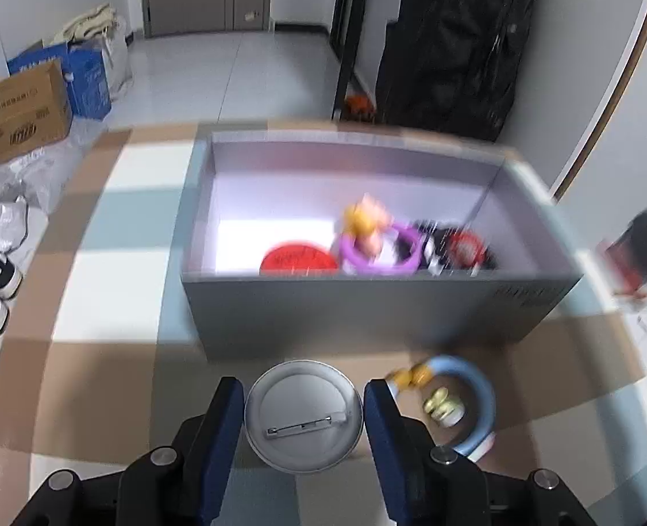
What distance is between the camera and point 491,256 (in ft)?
0.715

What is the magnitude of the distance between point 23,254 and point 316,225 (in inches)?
33.76

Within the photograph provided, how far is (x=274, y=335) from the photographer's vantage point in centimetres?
14.5

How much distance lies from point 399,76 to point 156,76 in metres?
1.371

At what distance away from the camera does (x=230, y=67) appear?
4.852 ft

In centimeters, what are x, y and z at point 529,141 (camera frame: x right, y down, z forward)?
(31.4, -19.2, 45.4)

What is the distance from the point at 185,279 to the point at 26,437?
0.398ft

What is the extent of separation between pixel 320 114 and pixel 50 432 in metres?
1.289

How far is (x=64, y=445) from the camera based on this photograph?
0.371ft

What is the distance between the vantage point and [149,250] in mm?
194

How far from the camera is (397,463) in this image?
7.1 cm

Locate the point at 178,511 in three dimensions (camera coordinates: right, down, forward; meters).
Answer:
(-0.030, 0.051, 0.056)

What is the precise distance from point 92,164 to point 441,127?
466 millimetres

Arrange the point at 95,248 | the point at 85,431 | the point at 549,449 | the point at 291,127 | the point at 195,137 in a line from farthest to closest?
the point at 291,127 → the point at 195,137 → the point at 95,248 → the point at 549,449 → the point at 85,431

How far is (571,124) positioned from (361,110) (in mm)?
825

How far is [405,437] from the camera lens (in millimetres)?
81

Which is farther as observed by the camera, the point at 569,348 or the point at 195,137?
the point at 195,137

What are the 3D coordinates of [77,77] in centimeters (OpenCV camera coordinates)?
(-77.6, -63.7, 83.2)

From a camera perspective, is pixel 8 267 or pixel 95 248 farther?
pixel 8 267

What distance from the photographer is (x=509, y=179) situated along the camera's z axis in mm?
197

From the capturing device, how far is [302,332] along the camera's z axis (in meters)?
0.145

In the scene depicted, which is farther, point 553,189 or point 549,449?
point 553,189

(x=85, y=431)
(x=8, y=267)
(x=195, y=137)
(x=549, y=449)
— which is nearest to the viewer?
(x=85, y=431)
